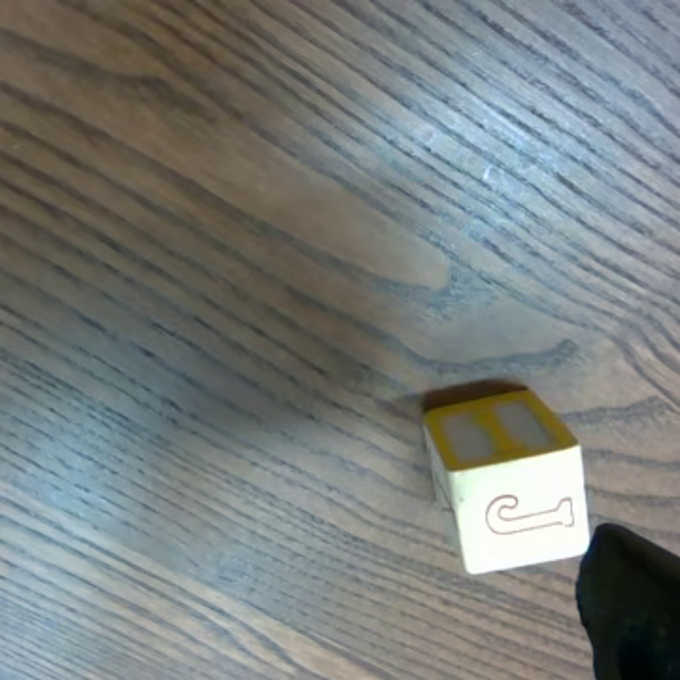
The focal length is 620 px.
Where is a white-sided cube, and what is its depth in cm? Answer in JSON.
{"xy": [507, 465], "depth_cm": 13.7}
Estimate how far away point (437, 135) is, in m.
0.142
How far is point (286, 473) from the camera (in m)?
0.176
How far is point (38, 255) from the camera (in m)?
0.156
